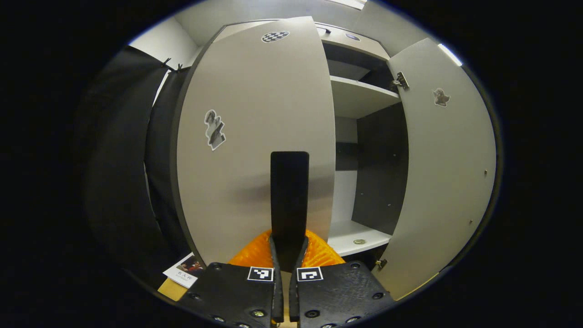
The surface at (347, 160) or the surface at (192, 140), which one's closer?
surface at (192, 140)
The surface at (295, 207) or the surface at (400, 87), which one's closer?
surface at (295, 207)
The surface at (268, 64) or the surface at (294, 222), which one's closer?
surface at (294, 222)
